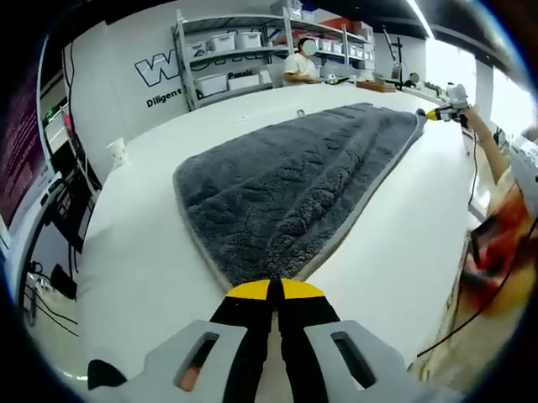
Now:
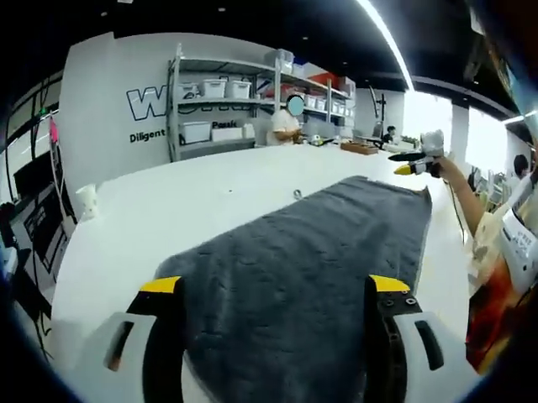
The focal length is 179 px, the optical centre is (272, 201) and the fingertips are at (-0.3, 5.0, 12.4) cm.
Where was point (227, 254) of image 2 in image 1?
[231, 148]
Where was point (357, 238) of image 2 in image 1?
[344, 137]
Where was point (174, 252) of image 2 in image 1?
[191, 157]
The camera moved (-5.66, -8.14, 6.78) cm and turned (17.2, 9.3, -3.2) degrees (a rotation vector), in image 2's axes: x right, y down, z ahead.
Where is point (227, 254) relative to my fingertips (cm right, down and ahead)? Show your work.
Match in image 1: (231, 148)
Lens distortion: too large to triangulate
Estimated depth ≈ 24.1 cm
Right of the camera ≈ -6.4 cm
Down from the camera ≈ 7.6 cm
Offset = (right, down, depth) − fingertips = (-6.4, 7.6, 24.1) − (-0.3, 5.0, 12.4) = (-6.1, 2.6, 11.7) cm
Between the fingers? no
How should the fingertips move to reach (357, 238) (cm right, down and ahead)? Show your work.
Match in image 1: (344, 137)
Lens distortion: small
With the camera's turn undone = (344, 137) rotated by (-17.2, -9.3, 3.2) degrees = (311, 198)
Shift in x = 311 − 357 = -46 px
Pixels from centre = 311 − 272 = 39 px
Depth = (focal length × move right − pixels from centre × move ahead) / shift = (179 × (-5.66) − 39 × 6.78) / (-46) = (-1013.14 − 264.42) / (-46) = -1277.56 / (-46) = 27.8 cm
Right of the camera ≈ 14.7 cm
Down from the camera ≈ 6.3 cm
Offset = (right, down, depth) − fingertips = (14.7, 6.3, 27.8) − (-0.3, 5.0, 12.4) = (15.0, 1.3, 15.4) cm
Between the fingers? no
